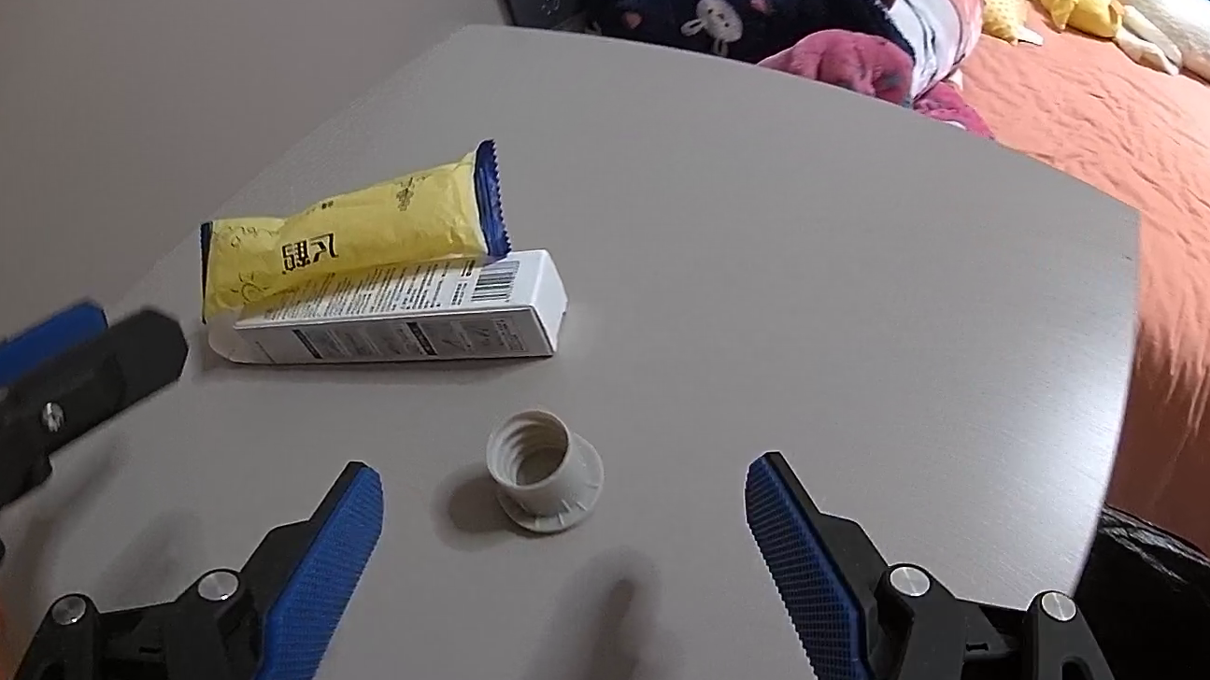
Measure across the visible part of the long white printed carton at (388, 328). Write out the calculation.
Physical span ≈ 3.5 cm
Endpoints: (385, 275), (391, 365)
Apparent span = √((391 − 385)² + (365 − 275)²) = 90 px
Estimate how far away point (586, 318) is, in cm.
20.6
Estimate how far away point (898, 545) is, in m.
0.127
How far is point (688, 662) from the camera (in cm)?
12.6
